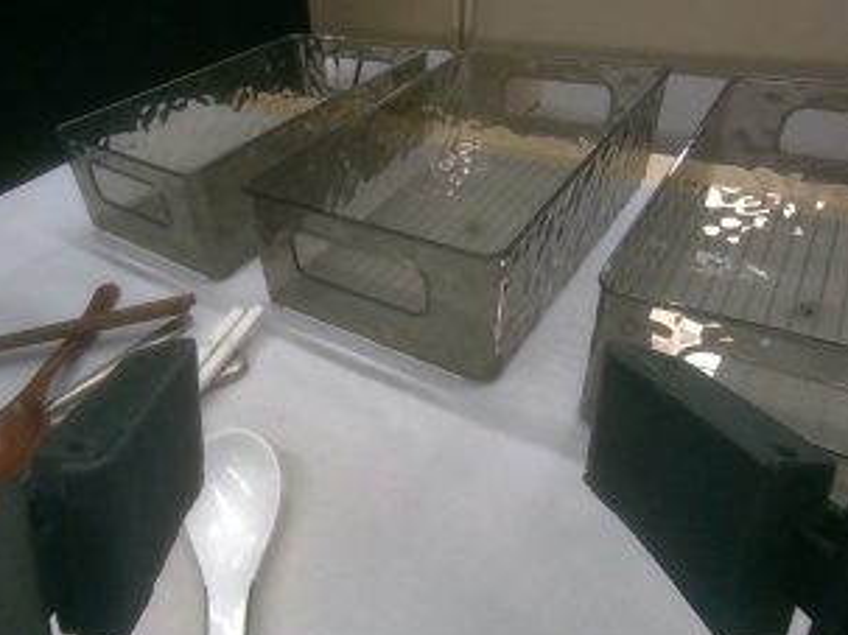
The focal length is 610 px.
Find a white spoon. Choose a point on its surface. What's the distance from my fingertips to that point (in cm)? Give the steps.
Where the fingertips would meet: pixel (388, 372), depth ≈ 11.2 cm
White spoon: pixel (230, 516), depth ≈ 25.2 cm
Forward = object depth - fingertip depth = 25.2 - 11.2 = 14.0 cm
Right of the fingertips ≈ -5.4 cm
Down from the fingertips ≈ 6.8 cm
Total distance = √(forward² + right² + down²) = √(14.0² + (-5.4)² + 6.8²) = 16.5 cm
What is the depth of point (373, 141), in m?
0.41
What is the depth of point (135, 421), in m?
0.08
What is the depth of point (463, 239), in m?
0.40
